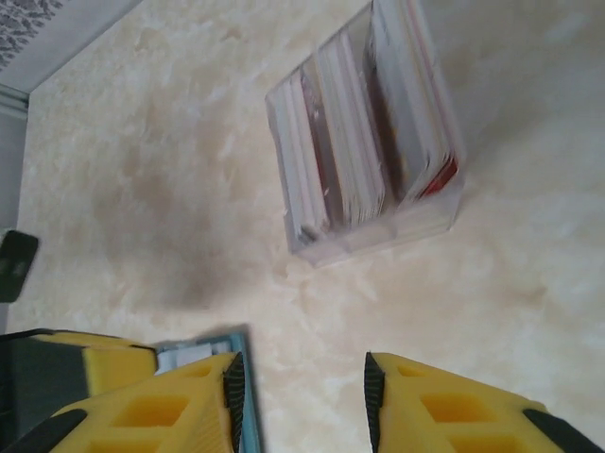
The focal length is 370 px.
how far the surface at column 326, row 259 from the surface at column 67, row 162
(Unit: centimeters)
45.1 cm
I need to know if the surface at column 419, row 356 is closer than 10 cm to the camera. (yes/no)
No
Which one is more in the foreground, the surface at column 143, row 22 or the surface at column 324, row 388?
The surface at column 324, row 388
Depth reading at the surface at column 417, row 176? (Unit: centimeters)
14.2 cm
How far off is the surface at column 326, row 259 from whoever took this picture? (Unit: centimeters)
24.3 cm
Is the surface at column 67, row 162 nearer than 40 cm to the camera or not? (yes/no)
No
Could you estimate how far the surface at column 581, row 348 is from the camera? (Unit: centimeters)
16.2 cm
